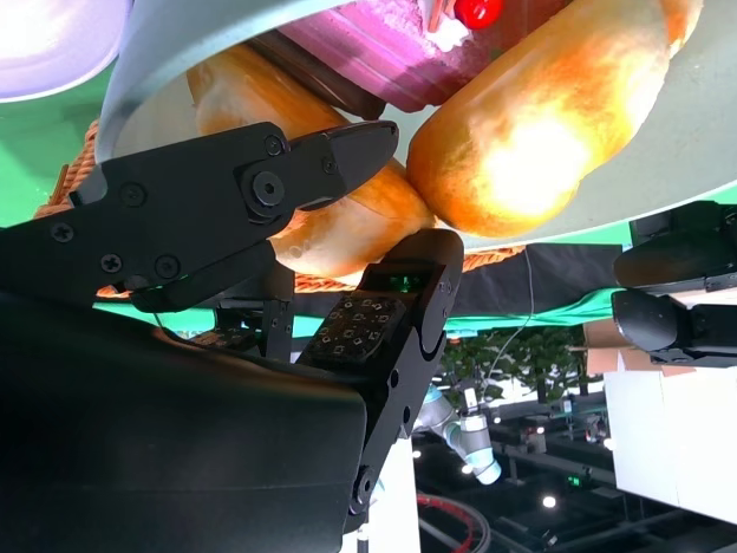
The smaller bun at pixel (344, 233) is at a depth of 12.5 centimetres.
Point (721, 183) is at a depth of 15.3 centimetres.
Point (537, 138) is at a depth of 11.6 centimetres.
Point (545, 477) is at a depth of 541.2 centimetres.
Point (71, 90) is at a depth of 22.2 centimetres.
